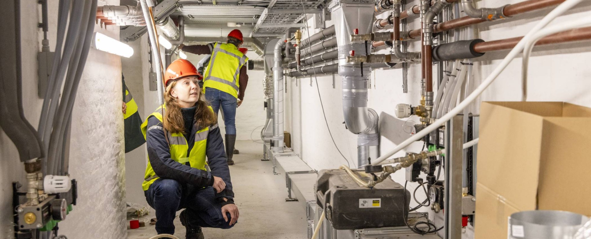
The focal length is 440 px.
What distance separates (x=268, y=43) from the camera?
17.0 feet

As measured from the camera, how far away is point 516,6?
1188 millimetres

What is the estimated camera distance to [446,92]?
4.89 ft

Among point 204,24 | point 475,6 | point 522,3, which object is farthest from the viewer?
point 204,24

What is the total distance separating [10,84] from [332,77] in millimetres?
2681

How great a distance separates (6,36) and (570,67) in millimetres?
1382

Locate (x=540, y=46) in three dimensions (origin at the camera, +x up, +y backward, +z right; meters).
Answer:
(0.20, -1.20, 0.68)

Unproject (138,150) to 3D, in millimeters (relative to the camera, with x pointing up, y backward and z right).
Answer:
(-221, -3152, -1134)

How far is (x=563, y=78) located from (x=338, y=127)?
2.31m

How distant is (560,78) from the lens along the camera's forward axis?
45.4 inches

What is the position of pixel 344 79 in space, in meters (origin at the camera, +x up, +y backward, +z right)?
(0.21, -2.25, 0.25)

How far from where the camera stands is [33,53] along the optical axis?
121cm

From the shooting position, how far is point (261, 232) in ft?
8.94

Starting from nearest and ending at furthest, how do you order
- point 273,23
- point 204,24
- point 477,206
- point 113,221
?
point 477,206, point 113,221, point 273,23, point 204,24

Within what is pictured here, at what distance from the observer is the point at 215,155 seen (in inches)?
90.4

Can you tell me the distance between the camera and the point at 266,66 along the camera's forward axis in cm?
541

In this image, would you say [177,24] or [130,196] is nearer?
[130,196]

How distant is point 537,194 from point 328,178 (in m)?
1.10

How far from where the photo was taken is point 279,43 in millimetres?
4824

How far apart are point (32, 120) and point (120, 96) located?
94cm

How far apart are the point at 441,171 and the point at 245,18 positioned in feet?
11.7

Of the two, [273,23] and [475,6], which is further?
[273,23]

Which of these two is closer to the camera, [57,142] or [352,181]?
[57,142]
